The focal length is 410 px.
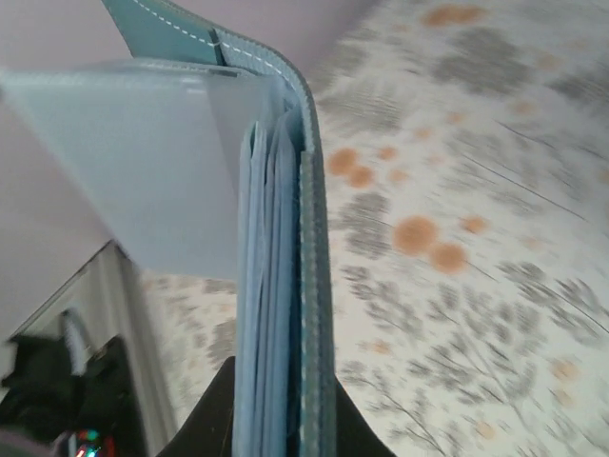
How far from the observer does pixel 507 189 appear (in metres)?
0.378

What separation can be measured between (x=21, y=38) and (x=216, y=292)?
1.291 ft

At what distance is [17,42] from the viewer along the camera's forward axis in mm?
472

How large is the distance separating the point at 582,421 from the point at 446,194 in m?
0.209

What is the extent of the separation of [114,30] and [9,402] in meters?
0.450

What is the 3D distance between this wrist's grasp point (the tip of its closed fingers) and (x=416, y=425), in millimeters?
266

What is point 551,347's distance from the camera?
30.0 centimetres

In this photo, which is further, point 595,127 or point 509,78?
point 509,78

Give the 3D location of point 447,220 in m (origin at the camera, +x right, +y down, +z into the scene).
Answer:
(0.132, -0.007, 0.392)

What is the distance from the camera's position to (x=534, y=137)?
0.390 m

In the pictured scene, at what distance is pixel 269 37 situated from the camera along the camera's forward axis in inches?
24.32

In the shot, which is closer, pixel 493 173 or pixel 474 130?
pixel 493 173

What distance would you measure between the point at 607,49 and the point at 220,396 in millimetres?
482

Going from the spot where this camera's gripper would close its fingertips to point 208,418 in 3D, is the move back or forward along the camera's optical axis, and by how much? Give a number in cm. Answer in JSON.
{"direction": "back", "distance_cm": 3.2}

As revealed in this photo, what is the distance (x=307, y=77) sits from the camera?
637mm

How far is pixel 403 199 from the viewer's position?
1.405 ft

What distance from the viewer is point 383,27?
59.8 centimetres

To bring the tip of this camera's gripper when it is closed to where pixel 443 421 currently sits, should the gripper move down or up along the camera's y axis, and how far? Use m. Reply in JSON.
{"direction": "down", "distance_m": 0.108}

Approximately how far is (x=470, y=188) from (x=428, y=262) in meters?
0.082

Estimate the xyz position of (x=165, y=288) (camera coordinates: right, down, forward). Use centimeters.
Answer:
(-19.4, 8.3, 55.4)

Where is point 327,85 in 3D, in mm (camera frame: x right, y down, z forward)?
(32, -206, 594)

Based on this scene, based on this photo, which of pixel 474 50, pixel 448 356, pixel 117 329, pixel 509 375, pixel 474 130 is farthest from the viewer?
pixel 117 329

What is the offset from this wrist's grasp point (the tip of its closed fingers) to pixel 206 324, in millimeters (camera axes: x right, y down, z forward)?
(-111, 79, 385)

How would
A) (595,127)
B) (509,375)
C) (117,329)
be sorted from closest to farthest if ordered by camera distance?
1. (509,375)
2. (595,127)
3. (117,329)

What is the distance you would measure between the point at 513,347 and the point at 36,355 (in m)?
0.431

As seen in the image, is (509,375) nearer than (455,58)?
Yes

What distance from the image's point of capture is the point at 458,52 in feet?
1.623
